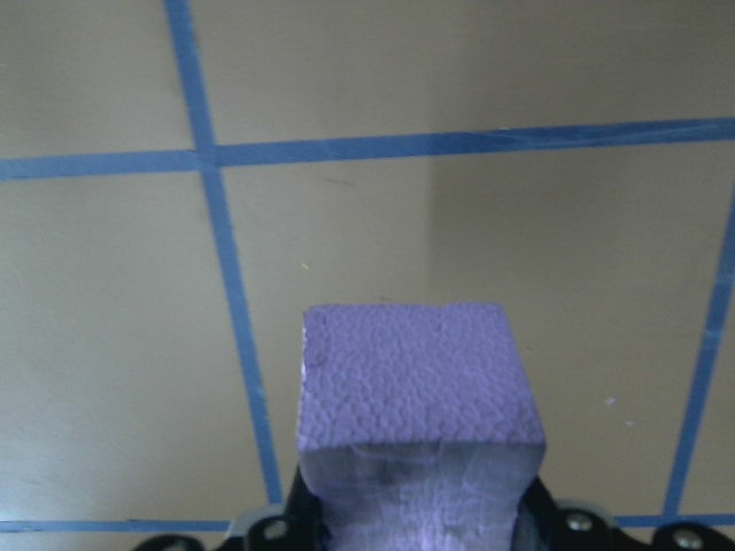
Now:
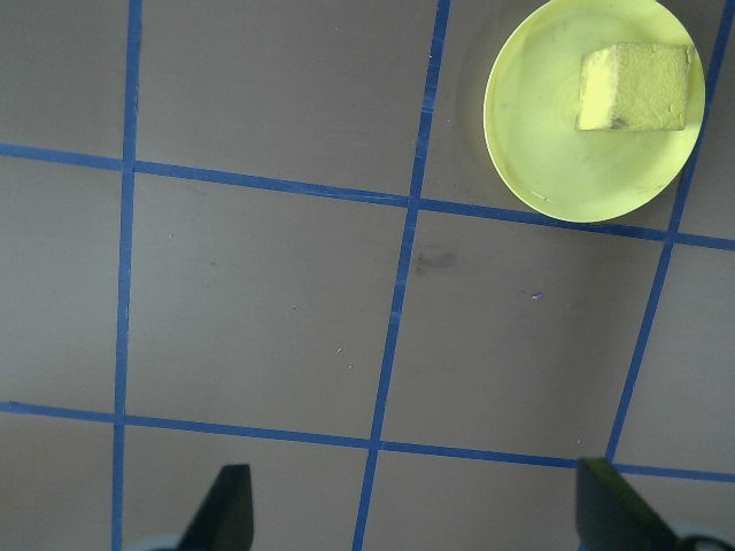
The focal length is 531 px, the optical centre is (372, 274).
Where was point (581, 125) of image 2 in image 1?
out of view
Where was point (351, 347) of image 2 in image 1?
[632, 393]
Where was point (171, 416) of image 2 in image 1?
hidden
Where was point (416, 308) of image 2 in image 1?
out of view
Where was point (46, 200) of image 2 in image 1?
[93, 242]
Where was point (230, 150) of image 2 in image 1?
[385, 93]
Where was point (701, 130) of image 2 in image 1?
out of view
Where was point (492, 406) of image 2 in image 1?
out of view
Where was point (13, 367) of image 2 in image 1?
[118, 479]
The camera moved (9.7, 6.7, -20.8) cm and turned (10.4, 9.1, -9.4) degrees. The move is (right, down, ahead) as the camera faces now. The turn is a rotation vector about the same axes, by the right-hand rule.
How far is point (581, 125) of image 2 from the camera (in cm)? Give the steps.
Same point in image 1: out of view, so can't triangulate
Depth ≈ 44.0 cm
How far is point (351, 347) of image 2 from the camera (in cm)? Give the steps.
Same point in image 1: (632, 393)
Lens distortion: small
With the camera's turn undone = (632, 393) rotated by (-10.4, -9.1, 9.4) degrees = (517, 524)
Shift in y = 524 − 347 = 177 px
Pixels from centre = 524 − 274 = 250 px
Depth = (focal length × move down − pixels from centre × move ahead) ÷ shift = (531 × 6.7 − 250 × (-20.8)) ÷ 177 = (3557.7 − (-5200)) ÷ 177 = 8757.7 ÷ 177 = 49.5 cm
